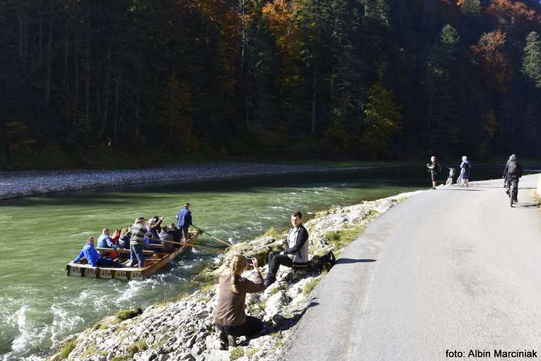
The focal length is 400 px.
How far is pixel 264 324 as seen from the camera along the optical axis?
703cm

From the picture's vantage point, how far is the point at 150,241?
618 inches

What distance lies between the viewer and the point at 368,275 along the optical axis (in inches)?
338

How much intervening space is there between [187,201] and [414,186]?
2335 centimetres

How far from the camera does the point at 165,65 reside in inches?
2189

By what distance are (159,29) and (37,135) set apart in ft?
71.1

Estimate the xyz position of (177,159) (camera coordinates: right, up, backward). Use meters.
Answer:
(-11.74, 2.67, -50.79)

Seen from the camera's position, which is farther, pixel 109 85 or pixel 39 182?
pixel 109 85

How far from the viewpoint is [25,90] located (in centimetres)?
4220

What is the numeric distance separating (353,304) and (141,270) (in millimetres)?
8058

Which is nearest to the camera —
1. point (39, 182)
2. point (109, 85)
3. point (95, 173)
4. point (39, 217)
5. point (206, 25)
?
point (39, 217)

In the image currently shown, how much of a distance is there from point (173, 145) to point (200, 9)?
2136cm

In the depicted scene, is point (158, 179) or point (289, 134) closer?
point (158, 179)

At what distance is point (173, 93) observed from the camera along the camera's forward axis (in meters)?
53.8

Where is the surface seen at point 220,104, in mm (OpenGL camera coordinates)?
(-7278, 11237, -59472)

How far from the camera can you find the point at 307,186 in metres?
38.2

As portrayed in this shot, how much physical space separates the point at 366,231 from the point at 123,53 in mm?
41304

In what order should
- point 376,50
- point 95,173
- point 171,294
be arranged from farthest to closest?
1. point 376,50
2. point 95,173
3. point 171,294

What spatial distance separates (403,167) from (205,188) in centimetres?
4421

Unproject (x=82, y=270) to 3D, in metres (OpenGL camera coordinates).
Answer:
(-5.99, -2.88, -12.83)

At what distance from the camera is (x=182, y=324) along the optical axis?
24.5 feet

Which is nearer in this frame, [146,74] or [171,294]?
[171,294]

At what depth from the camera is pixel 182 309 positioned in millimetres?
8622
